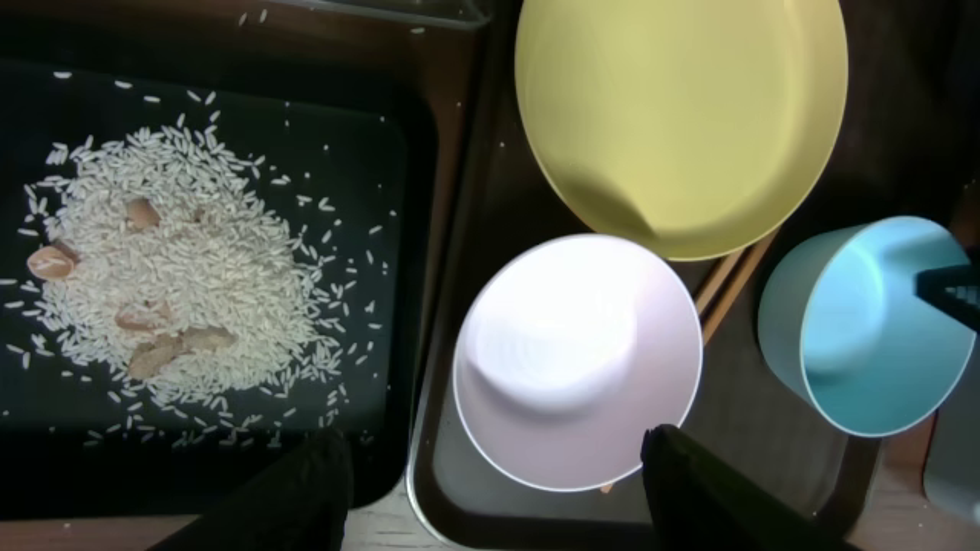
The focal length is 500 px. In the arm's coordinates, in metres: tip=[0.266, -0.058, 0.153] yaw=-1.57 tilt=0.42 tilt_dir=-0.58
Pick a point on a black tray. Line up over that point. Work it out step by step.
Black tray: at (352, 112)
Going straight down, the gripper lands at: (417, 315)
Error right in the picture ≈ -0.028 m
Error up in the picture ≈ 0.094 m
Picture right, in the arm's axes = (cos(yaw), sin(yaw)) = (cos(-1.57), sin(-1.57)) = (0.001, -1.000)
Picture up, in the arm's axes = (-sin(yaw), cos(yaw)) = (1.000, 0.001)
Move = error right × picture right + error up × picture up = -0.028 × (0.001, -1.000) + 0.094 × (1.000, 0.001) = (0.094, 0.028) m
Goal = tip + move = (0.266, -0.058) + (0.094, 0.028) = (0.360, -0.030) m
Length of the move = √(0.094² + 0.028²) = 0.098 m
Lined up before the move (within 0.02 m)? 0.098 ≥ 0.02, so no
